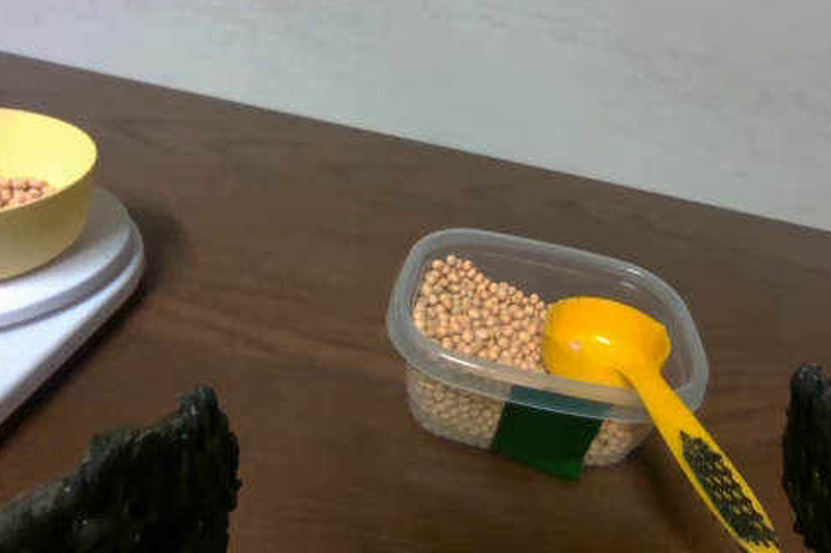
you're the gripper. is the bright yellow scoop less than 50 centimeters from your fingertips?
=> yes
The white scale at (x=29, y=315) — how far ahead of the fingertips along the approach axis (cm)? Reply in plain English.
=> Around 15.0 centimeters to go.
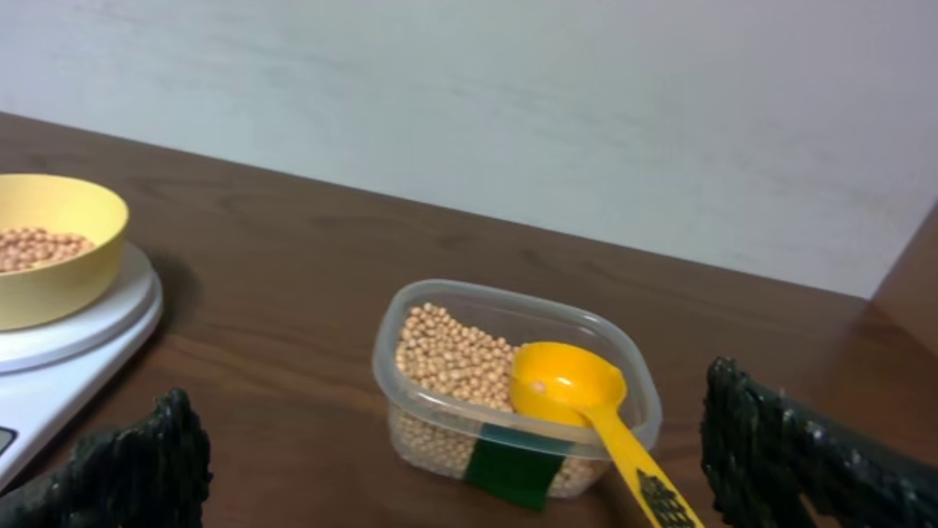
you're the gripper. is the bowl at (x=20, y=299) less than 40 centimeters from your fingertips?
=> yes
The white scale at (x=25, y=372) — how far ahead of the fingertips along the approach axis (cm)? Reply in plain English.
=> Around 14.2 centimeters to go.
